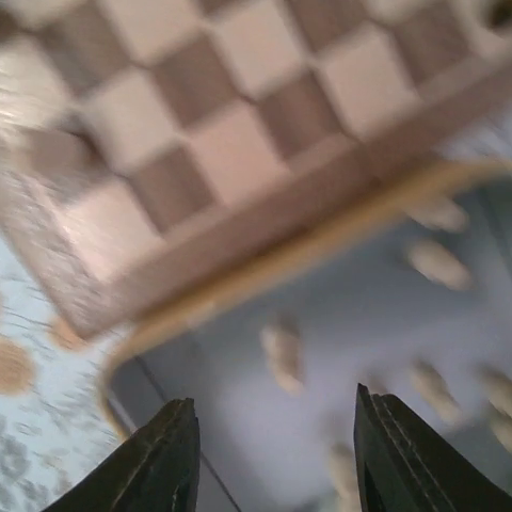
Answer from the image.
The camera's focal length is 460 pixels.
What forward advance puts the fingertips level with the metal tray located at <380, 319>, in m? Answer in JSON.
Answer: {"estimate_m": 0.122}
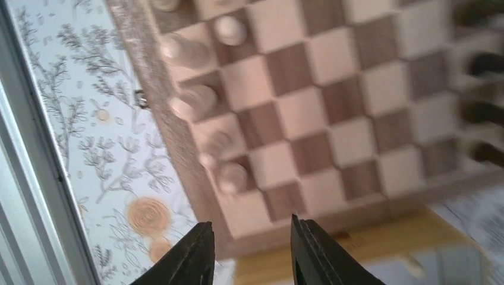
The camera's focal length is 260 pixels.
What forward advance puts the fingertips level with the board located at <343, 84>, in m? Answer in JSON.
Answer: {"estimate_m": 0.102}
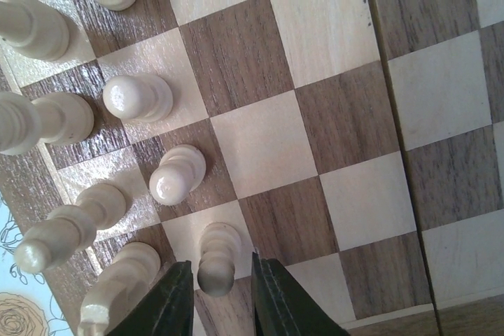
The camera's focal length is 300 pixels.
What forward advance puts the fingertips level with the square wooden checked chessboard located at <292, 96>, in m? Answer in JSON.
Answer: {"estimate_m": 0.029}
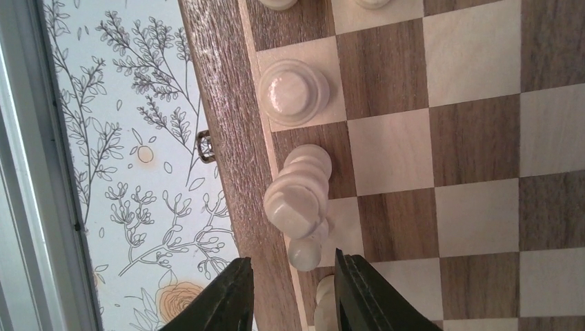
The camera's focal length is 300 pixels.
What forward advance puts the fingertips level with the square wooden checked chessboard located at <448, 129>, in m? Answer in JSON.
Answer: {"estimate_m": 0.034}
